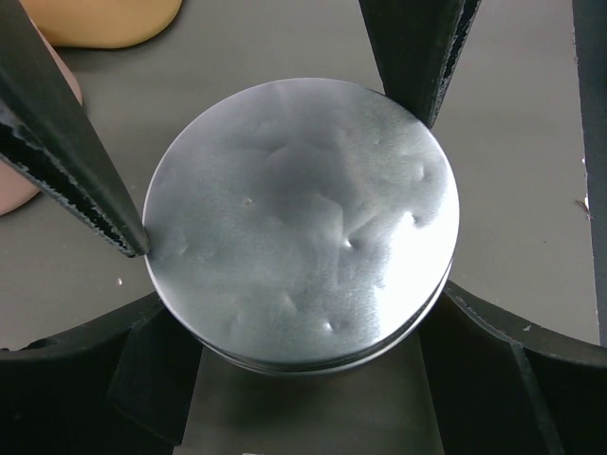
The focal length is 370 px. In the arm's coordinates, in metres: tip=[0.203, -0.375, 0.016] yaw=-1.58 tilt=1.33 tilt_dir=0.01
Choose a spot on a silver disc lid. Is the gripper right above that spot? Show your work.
Silver disc lid: at (302, 209)
Where the gripper would land: (310, 275)
Offset right in the picture ~ 0.003 m
Offset up in the picture ~ -0.004 m
Picture right, in the arm's axes = (cos(yaw), sin(yaw)) = (cos(-1.58), sin(-1.58)) = (-0.009, -1.000)
Picture up, in the arm's axes = (-sin(yaw), cos(yaw)) = (1.000, -0.009)
Move = offset right * picture right + offset up * picture up = 0.003 * (-0.009, -1.000) + (-0.004) * (1.000, -0.009) = (-0.004, -0.003) m
Target = tip + move = (0.203, -0.375) + (-0.004, -0.003) = (0.199, -0.378) m
Distance to move = sqrt((-0.004)**2 + (-0.003)**2) = 0.005 m
Lined up (within 0.02 m)? 0.005 < 0.02, so yes
